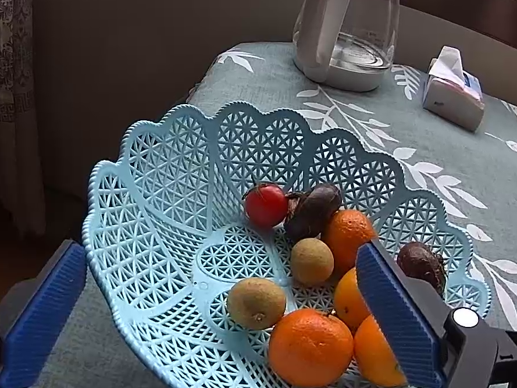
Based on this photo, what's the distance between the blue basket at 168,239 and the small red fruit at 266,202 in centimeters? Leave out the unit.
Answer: 6.4
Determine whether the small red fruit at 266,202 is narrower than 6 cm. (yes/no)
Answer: yes
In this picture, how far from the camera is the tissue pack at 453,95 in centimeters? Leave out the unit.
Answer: 41.3
